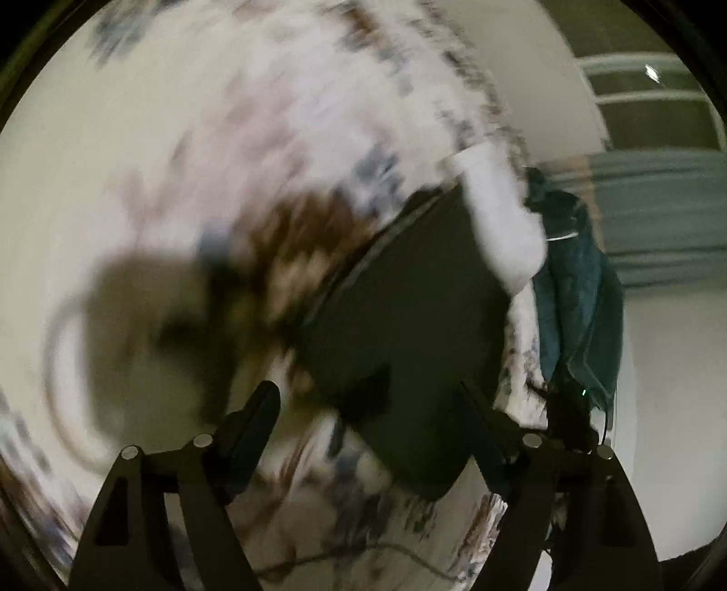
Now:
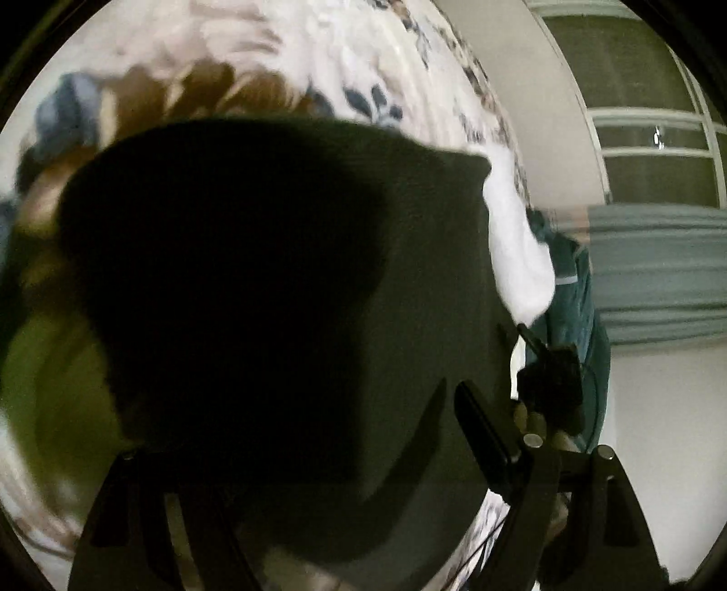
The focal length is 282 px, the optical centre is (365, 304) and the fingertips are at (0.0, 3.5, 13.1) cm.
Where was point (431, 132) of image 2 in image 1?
[421, 156]
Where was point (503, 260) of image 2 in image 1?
[489, 246]
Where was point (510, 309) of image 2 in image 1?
[501, 283]
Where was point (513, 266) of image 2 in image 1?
[499, 247]
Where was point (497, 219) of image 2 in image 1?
[480, 214]
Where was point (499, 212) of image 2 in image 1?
[482, 207]
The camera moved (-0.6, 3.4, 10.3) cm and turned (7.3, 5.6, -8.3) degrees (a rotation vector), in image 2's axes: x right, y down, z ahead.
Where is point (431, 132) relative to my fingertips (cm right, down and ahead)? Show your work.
In image 1: (421, 156)
Lens distortion: too large to triangulate
Estimated depth ~ 22.5 cm
Right of the camera ~ 6.3 cm
Down from the camera ~ -16.3 cm
From the fingertips = (right, down, depth) - fingertips = (6.3, -16.3, 22.5) - (0.0, 3.5, 13.1) = (6.3, -19.8, 9.4) cm
Between the fingers? no
